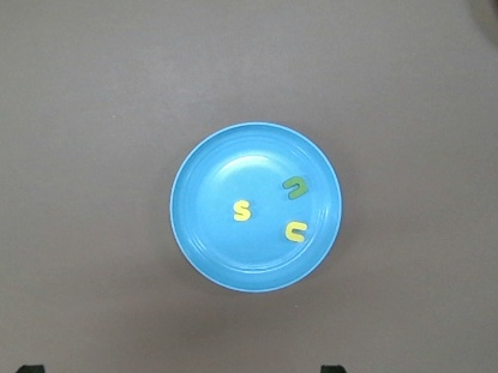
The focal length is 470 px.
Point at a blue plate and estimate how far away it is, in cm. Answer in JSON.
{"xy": [256, 205], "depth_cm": 55.1}
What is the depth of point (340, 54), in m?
0.54
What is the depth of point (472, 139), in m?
0.55
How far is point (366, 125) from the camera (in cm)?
54.7
